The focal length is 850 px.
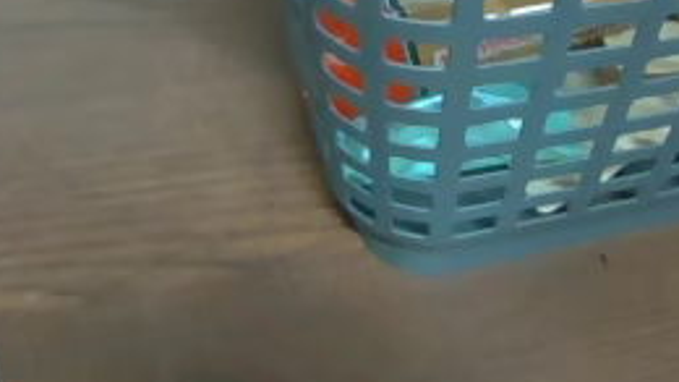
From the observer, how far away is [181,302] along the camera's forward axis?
429 millimetres

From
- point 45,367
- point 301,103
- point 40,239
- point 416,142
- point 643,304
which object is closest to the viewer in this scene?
point 45,367

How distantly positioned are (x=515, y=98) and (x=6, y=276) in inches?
10.71

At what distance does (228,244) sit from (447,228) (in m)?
0.12

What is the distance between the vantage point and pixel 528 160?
1.149 ft

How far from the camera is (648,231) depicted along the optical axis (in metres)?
0.45

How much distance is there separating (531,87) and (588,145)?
0.232 ft

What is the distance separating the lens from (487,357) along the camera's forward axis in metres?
0.40

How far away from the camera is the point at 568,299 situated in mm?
422

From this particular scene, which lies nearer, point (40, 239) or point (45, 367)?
point (45, 367)

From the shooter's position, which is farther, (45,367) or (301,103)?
(301,103)

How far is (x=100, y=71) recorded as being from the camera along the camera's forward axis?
0.54 m

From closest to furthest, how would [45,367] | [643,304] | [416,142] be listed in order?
[45,367] → [416,142] → [643,304]

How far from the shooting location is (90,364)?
0.41 m

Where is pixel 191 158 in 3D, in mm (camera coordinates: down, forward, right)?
(-20, 491, -83)

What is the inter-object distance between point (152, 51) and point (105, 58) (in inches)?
1.16

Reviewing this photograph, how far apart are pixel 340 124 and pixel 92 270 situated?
16.7cm

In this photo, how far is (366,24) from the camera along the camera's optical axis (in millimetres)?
285

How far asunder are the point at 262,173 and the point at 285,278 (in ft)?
0.24

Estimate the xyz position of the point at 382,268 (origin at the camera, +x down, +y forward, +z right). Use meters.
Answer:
(0.038, 0.440, 0.023)

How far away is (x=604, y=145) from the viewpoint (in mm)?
357

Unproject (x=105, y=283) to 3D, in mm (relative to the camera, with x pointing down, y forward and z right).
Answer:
(45, 437, -115)
